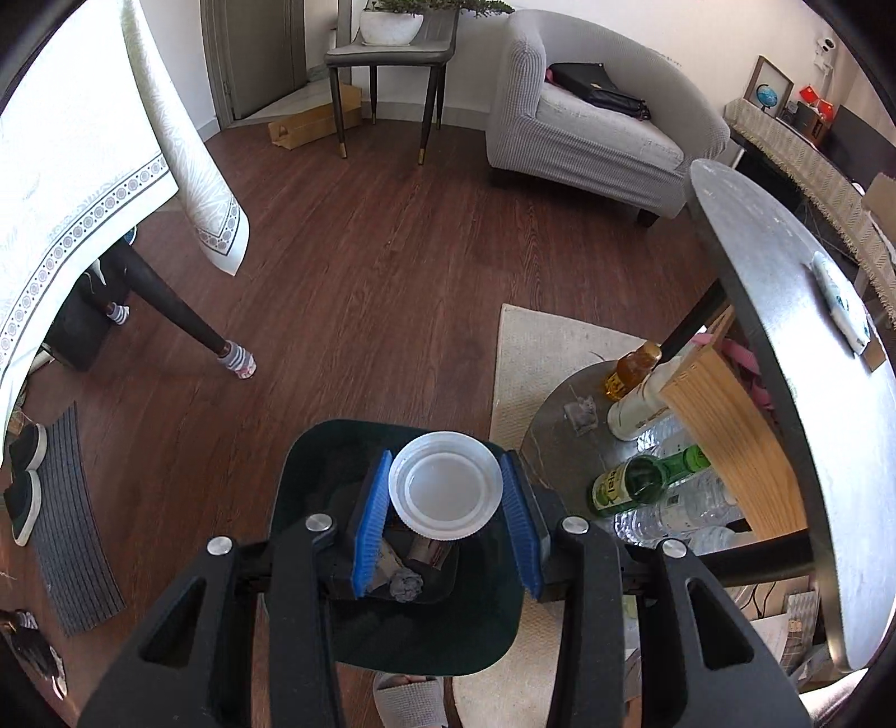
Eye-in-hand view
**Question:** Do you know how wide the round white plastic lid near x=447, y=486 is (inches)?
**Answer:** Roughly 1.6 inches

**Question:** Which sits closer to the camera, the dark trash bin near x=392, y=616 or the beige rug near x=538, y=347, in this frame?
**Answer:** The dark trash bin

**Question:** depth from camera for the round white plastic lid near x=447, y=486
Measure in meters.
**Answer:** Roughly 0.123 meters

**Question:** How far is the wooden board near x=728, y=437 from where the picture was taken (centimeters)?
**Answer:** Roughly 21.2 centimeters

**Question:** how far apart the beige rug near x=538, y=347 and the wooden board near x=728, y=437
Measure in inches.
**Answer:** Roughly 20.0 inches

